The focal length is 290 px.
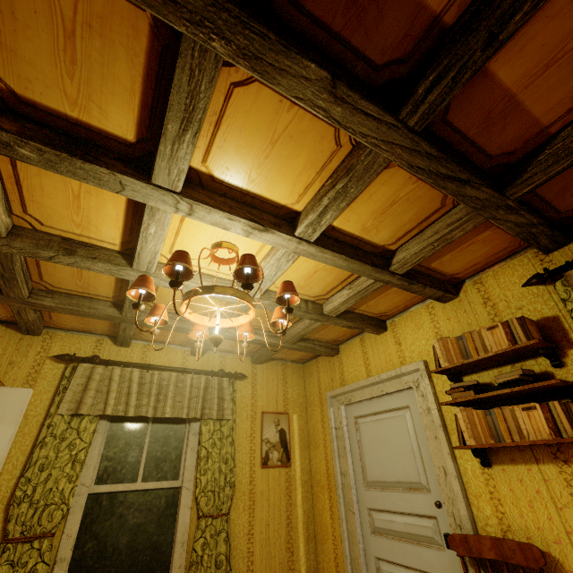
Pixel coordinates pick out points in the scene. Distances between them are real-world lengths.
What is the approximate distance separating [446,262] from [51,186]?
9.00 ft

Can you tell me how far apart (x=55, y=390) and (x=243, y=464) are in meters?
2.17

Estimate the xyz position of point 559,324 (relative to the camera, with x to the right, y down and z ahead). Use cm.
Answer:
(185, 26, 195)

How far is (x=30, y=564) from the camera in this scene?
7.25 feet

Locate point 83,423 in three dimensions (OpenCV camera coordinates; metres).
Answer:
(-1.94, 1.31, 2.74)

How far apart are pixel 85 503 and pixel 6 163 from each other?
294 cm

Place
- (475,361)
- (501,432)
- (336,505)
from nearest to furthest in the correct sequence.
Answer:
(501,432) < (475,361) < (336,505)

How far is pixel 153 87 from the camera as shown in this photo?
46.9 inches

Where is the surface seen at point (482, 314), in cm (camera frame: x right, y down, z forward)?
(163, 23, 239)

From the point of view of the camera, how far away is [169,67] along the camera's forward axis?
3.73ft

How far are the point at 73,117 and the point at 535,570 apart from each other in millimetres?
3565

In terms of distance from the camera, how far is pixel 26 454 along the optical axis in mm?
2557

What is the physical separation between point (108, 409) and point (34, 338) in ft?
3.59

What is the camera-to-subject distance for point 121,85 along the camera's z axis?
3.88ft

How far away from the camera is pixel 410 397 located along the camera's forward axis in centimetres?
283

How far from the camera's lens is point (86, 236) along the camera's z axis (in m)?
1.93

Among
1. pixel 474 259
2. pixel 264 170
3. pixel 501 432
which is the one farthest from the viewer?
pixel 474 259

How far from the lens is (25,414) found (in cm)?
265

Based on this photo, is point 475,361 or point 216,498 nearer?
point 475,361

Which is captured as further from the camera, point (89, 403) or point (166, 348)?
point (166, 348)

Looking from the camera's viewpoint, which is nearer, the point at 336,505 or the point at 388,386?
the point at 388,386

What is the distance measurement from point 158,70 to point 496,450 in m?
3.04

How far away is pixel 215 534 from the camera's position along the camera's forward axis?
2.89 m
